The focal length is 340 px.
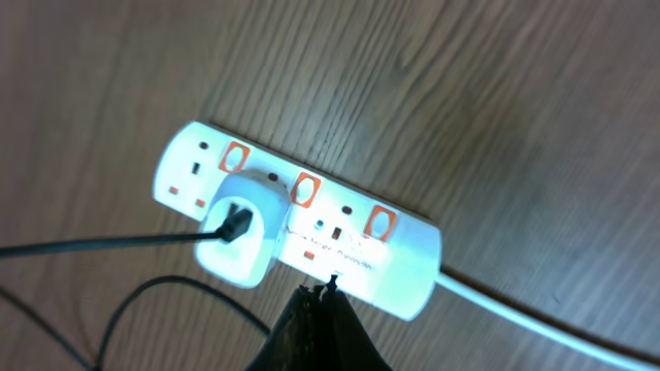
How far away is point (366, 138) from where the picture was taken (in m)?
0.236

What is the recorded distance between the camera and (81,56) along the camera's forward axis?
0.266 metres

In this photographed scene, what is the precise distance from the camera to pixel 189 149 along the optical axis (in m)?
0.232

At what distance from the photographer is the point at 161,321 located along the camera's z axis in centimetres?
28.6

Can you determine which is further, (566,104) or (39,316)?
(39,316)

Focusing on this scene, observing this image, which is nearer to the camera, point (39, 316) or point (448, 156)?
point (448, 156)

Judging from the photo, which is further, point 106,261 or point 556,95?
point 106,261

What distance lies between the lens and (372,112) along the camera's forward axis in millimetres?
233

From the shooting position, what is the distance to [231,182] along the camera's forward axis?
0.199 meters

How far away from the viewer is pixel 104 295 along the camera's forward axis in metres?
0.293

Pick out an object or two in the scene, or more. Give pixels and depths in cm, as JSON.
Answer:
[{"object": "white plug", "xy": [242, 236], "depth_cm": 19.8}]

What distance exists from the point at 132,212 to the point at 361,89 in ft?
0.693

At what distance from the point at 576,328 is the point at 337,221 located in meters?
0.181

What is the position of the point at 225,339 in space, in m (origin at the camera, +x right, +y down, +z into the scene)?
(-0.085, 0.130, 0.277)

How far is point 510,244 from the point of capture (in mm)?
229

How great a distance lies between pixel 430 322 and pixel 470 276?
45 millimetres

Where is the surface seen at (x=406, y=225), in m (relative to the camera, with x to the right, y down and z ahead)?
(0.052, 0.027, 0.216)

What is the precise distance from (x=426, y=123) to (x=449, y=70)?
0.037 m
